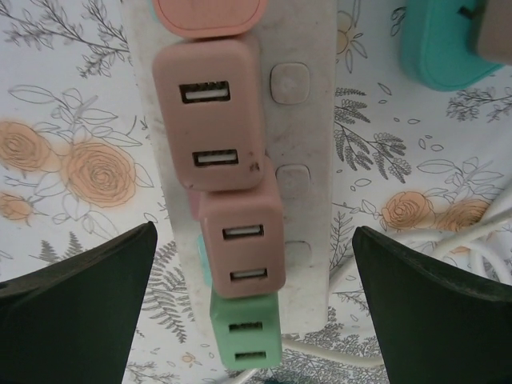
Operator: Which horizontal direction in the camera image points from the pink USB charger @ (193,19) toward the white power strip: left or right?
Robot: right
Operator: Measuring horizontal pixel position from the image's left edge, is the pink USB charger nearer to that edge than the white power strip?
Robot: yes
